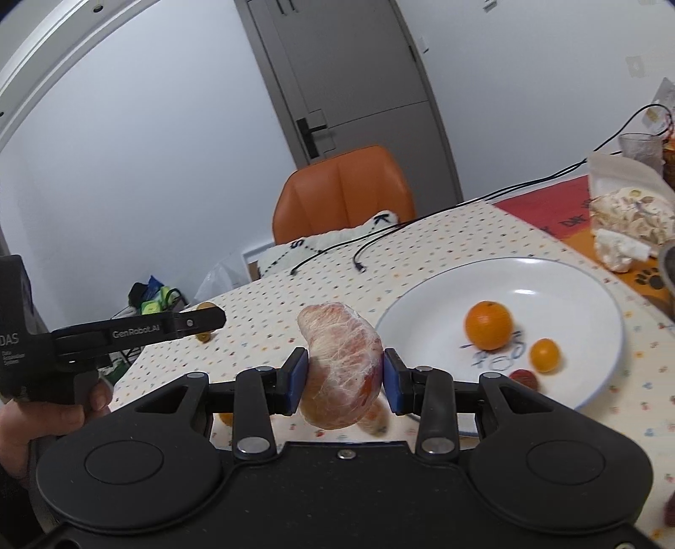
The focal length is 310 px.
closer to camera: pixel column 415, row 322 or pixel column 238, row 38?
pixel column 415, row 322
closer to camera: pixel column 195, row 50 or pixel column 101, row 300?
pixel column 195, row 50
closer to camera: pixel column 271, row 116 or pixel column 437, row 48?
pixel column 437, row 48
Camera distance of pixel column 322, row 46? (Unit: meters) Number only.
1.43
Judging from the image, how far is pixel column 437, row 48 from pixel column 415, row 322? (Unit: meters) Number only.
1.60
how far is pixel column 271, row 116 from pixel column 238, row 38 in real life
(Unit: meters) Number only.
0.56
